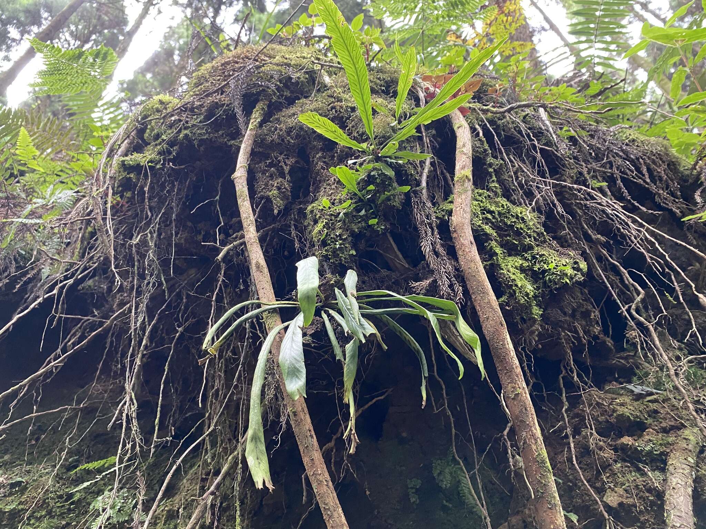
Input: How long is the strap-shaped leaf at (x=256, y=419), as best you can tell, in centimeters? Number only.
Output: 22.9
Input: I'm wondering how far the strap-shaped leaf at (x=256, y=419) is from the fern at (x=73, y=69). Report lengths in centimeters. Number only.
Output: 124.5
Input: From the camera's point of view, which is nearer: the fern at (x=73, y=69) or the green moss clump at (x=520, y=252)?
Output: green moss clump
